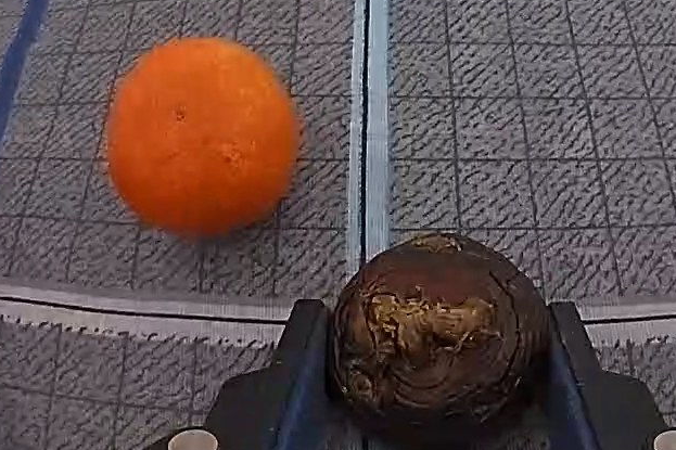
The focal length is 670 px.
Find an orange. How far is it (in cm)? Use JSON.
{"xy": [201, 137], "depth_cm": 11.8}
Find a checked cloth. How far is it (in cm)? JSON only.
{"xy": [646, 87], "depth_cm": 15.9}
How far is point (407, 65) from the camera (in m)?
0.162
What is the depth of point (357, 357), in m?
0.106
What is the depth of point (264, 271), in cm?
13.4
